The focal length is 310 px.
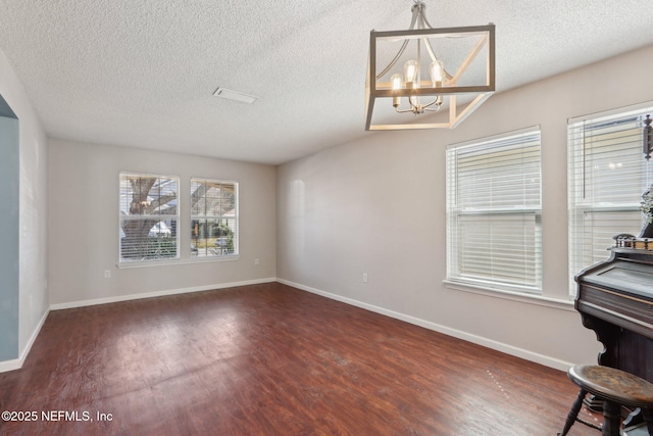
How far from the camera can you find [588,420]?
6.31 feet

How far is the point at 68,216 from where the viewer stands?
15.1 ft

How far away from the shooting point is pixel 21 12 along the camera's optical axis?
184 cm

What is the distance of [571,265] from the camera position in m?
2.54

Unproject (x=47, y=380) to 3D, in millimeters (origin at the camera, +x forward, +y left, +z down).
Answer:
(2459, 2228, 1295)

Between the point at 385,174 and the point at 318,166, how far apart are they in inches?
64.4

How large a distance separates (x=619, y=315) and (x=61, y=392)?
143 inches

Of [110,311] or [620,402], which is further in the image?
[110,311]

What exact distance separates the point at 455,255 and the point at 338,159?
2473 mm

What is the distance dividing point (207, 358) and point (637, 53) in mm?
4237

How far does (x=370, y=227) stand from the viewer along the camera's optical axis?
4.41 m

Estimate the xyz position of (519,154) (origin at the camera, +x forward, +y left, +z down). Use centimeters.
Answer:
(290, -182, -60)

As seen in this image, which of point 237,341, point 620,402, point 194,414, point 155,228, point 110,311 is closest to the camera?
point 620,402

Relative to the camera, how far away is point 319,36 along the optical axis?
2.09 metres

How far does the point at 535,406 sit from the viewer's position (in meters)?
2.08

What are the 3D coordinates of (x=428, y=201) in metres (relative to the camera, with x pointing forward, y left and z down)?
(3.66, -1.21, -0.19)

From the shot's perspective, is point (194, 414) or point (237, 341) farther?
point (237, 341)

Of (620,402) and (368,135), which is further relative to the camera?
(368,135)

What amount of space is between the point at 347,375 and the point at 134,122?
378 centimetres

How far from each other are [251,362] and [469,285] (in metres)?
2.29

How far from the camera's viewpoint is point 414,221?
150 inches

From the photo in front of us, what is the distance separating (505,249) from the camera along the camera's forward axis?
3.02 meters

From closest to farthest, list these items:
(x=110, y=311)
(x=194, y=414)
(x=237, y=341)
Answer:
(x=194, y=414), (x=237, y=341), (x=110, y=311)
